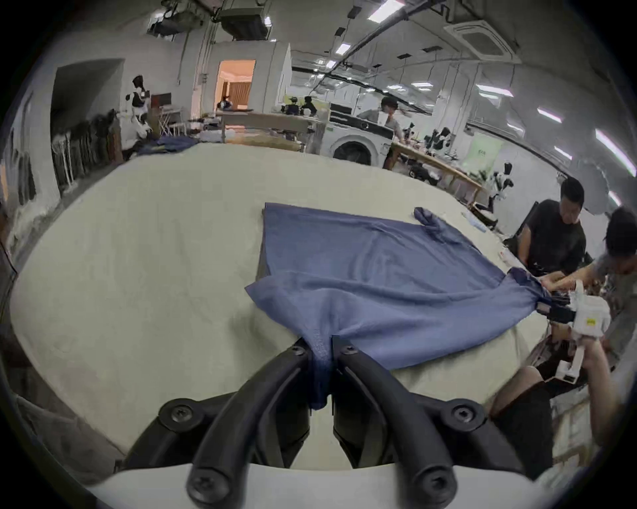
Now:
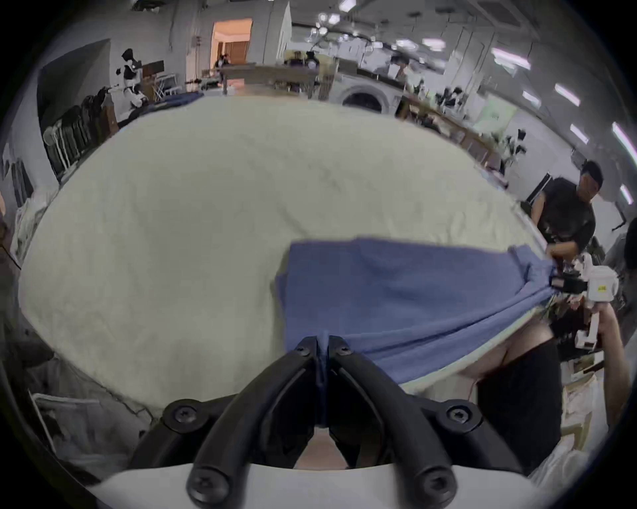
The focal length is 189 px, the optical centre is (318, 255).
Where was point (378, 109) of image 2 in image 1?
[368, 159]
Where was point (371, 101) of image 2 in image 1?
[361, 150]
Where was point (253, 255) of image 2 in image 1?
[224, 342]
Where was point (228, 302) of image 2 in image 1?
[202, 385]
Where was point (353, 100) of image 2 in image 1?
[344, 150]
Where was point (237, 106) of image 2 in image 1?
[232, 155]
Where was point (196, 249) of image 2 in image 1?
[174, 329]
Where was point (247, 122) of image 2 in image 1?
[235, 180]
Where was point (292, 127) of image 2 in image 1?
[277, 189]
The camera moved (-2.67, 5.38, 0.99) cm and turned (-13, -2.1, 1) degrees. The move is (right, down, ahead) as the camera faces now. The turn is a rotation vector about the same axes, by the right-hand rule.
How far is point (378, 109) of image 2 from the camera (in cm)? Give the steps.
Match in image 1: (368, 159)
Lens distortion: too large to triangulate
Estimated depth ≈ 123.4 cm
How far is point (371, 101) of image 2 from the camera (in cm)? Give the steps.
Match in image 1: (361, 150)
Lens distortion: too large to triangulate
Estimated depth ≈ 117.3 cm
